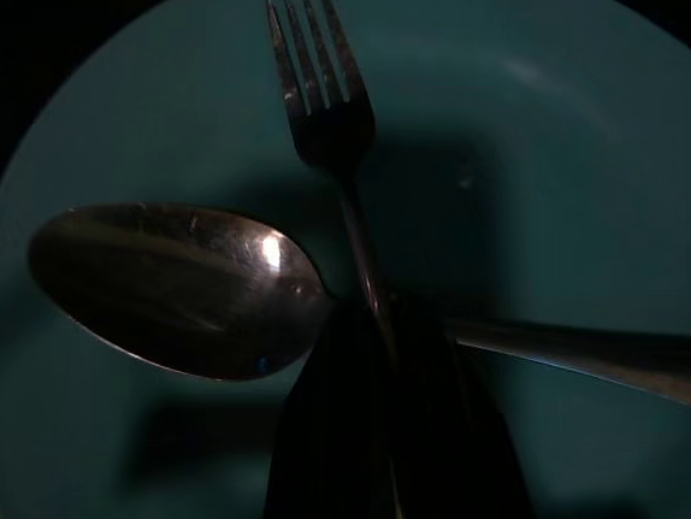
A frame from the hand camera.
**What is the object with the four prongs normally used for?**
Picking up food to eat

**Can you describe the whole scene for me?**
In dim light, a metal spoon and a fork lie crossed over a round, teal-looking plate. Dark gripper fingers reach in from the bottom of the view, near where the two utensils cross. The area beyond the plate is almost black.

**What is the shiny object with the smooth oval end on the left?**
A metal spoon

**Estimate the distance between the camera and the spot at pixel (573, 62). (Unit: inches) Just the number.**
5.8

